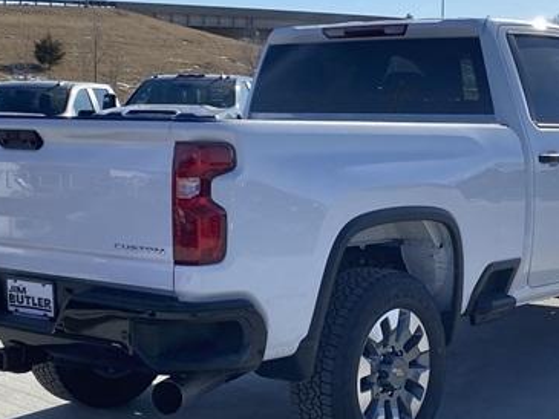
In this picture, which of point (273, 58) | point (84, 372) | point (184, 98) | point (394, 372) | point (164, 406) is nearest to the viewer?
point (164, 406)

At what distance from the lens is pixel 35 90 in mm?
16339

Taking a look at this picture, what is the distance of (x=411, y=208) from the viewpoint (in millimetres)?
4510

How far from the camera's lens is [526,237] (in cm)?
529

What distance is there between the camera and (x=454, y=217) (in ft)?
15.6

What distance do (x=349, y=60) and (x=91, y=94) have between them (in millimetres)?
11482

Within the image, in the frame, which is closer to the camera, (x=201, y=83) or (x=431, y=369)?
(x=431, y=369)

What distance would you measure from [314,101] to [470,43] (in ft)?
3.39

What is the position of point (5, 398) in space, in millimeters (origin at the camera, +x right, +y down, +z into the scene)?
(-1545, 1067, 5835)

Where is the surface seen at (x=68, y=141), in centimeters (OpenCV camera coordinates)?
(-84, -27, 409)

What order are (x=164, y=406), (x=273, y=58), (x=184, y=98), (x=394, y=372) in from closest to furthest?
(x=164, y=406) < (x=394, y=372) < (x=273, y=58) < (x=184, y=98)

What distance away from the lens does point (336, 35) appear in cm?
601

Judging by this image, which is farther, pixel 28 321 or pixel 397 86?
pixel 397 86

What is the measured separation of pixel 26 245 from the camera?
4.26 meters

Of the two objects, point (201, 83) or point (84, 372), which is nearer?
point (84, 372)

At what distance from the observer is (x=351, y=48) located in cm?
598

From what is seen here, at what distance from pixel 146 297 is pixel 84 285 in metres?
0.35

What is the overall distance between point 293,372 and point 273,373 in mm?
81

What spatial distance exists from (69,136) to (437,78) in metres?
2.35

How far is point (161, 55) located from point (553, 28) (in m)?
59.9

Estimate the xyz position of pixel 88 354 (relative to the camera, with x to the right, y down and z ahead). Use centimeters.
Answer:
(-76, 57, 407)

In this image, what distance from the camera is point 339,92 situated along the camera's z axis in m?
5.98

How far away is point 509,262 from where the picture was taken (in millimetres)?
5200
